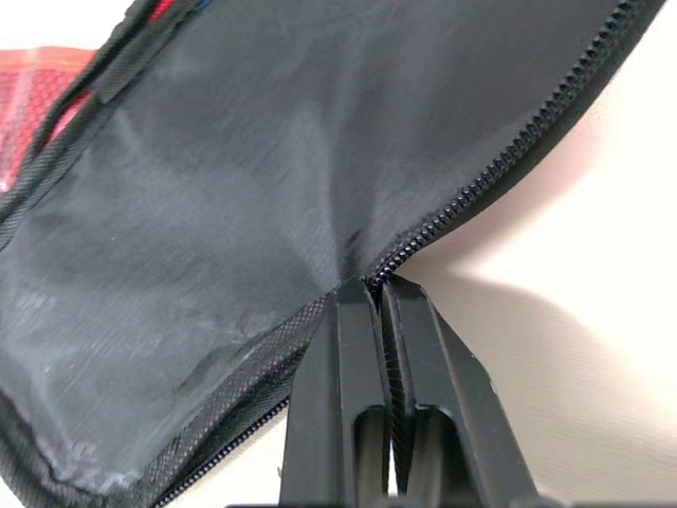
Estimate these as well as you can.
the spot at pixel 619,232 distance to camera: 93 mm
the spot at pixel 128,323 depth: 121 mm
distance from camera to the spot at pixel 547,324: 94 mm
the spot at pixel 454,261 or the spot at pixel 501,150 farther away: The spot at pixel 454,261
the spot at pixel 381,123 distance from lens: 102 mm
